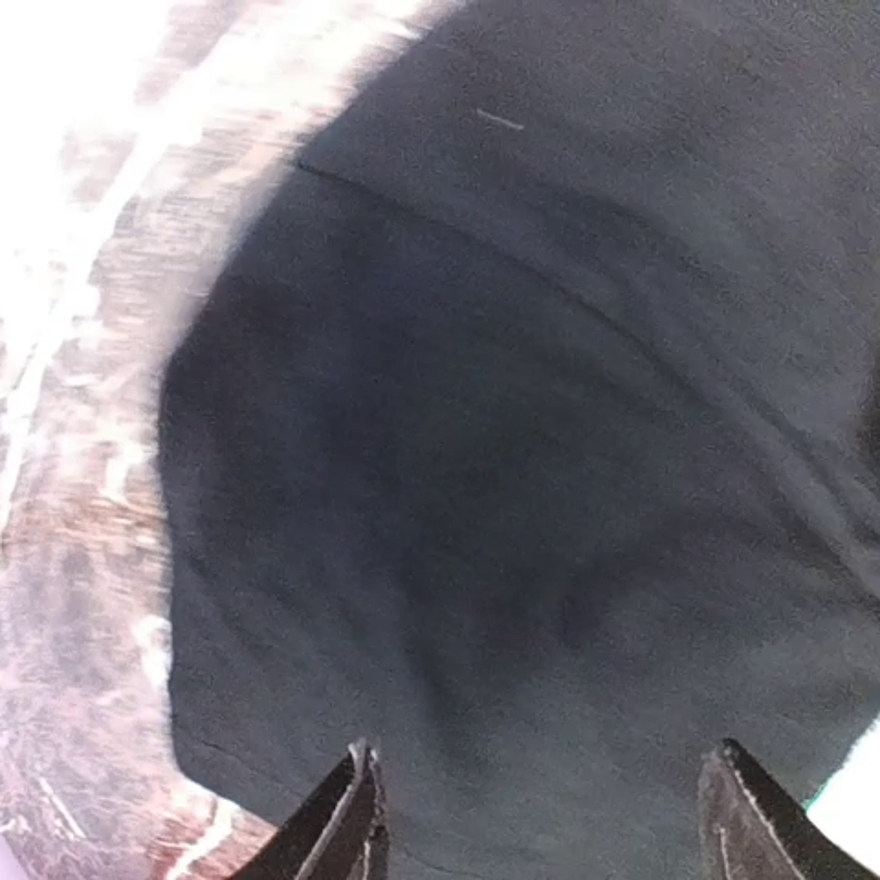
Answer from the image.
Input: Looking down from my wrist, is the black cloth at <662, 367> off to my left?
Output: no
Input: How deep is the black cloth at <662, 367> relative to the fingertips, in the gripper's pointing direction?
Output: Looks like 0.072 m.
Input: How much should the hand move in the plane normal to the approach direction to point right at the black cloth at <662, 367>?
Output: The gripper should go 0.027 m to the right and 0.046 m up.
